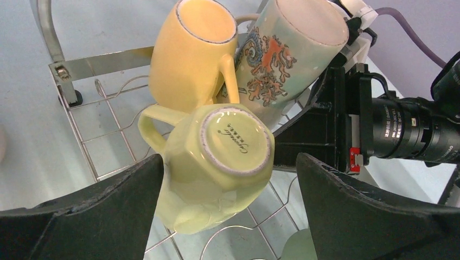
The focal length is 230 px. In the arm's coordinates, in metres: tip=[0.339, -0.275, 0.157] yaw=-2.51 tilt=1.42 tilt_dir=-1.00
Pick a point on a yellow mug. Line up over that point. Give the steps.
Yellow mug: at (192, 64)
Where the gripper would land: (228, 158)
Offset right in the image: about -0.027 m
Offset up in the image: about 0.089 m
Image right, in the arm's axes = (cos(yaw), sin(yaw)) = (cos(-2.51), sin(-2.51)) = (-0.807, -0.590)
Image up, in the arm's axes = (-sin(yaw), cos(yaw)) = (0.590, -0.807)
Move = offset right * image right + offset up * image up = -0.027 * (-0.807, -0.590) + 0.089 * (0.590, -0.807) = (0.074, -0.056) m
Goal = tip + move = (0.339, -0.275) + (0.074, -0.056) = (0.413, -0.331) m
Distance to move = sqrt(0.074^2 + (-0.056)^2) = 0.093 m
Lined up to begin with (within 0.02 m)? 0.093 >= 0.02, so no
